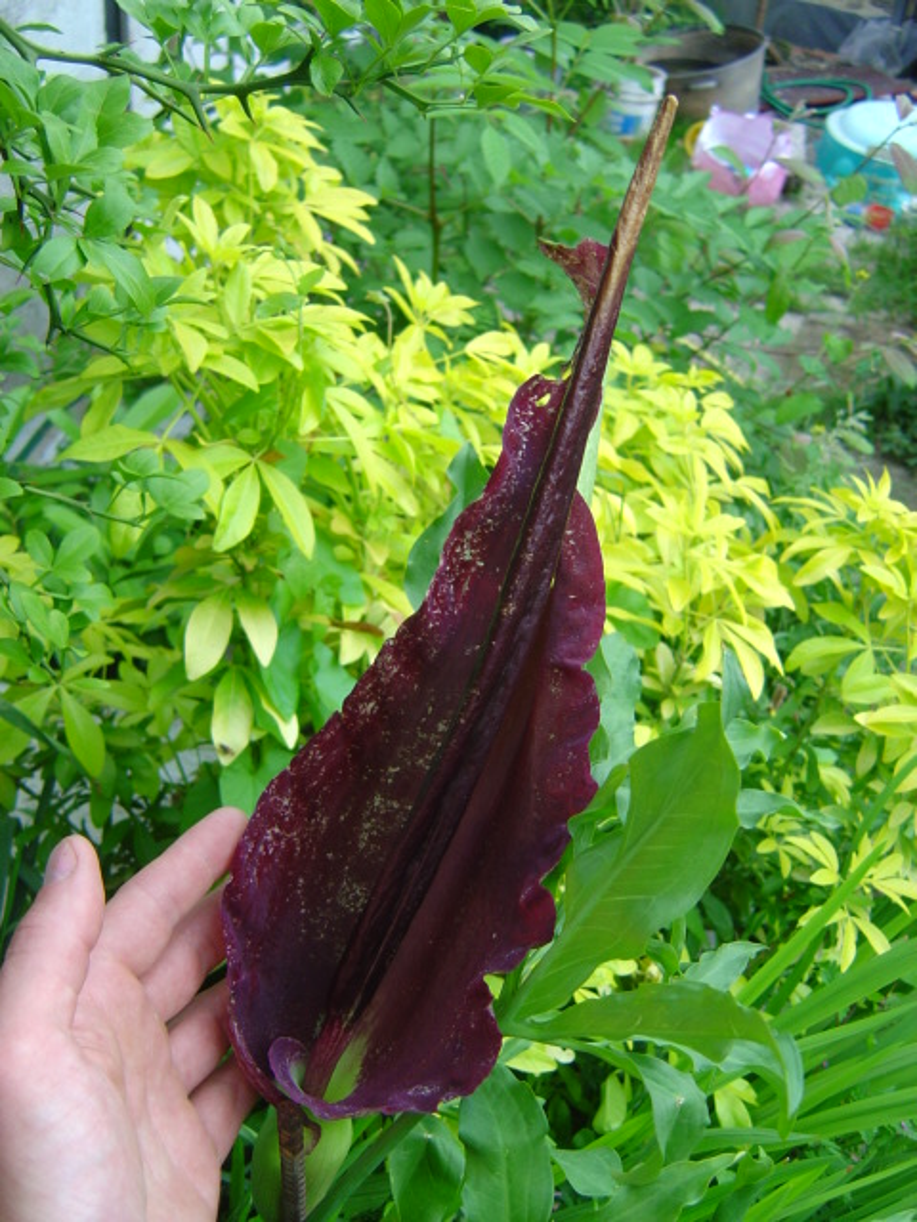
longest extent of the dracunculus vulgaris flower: 17.8 in
